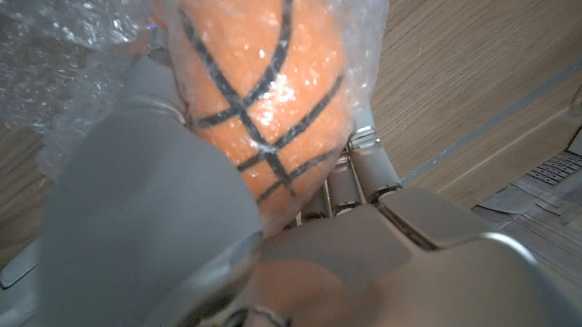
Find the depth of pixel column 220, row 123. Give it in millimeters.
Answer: around 78 mm
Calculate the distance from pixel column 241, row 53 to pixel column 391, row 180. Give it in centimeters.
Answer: around 7.9 cm
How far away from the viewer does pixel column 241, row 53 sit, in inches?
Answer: around 2.8 in
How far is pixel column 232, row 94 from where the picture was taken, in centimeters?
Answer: around 7.5 cm
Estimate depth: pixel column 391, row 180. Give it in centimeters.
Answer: around 9.2 cm
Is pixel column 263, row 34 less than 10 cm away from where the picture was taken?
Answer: yes
